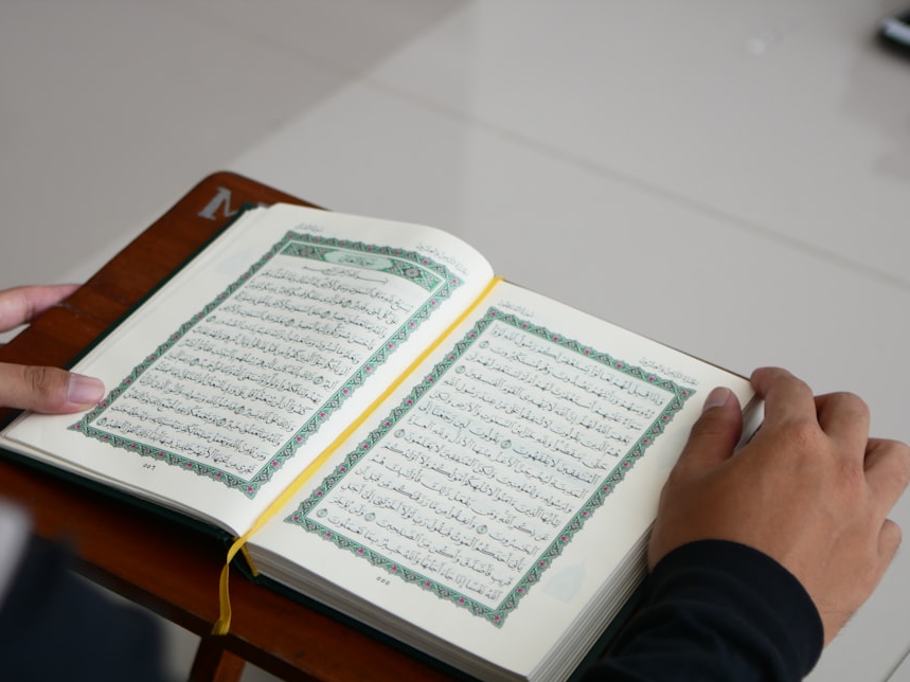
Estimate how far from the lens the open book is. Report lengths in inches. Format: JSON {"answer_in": 31.7}
